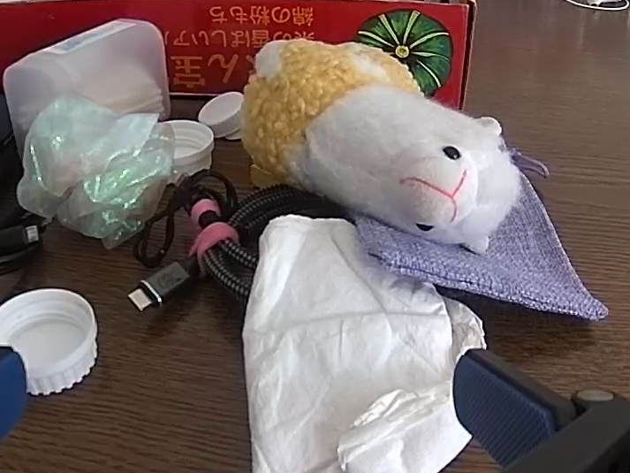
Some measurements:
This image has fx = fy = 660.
The crinkled plastic bag at (95,164) measures 59 millimeters across.
Measured in 3D, the distance from the plush hamster at (340,124) to the white bottle cap at (51,327) is 126 millimeters.
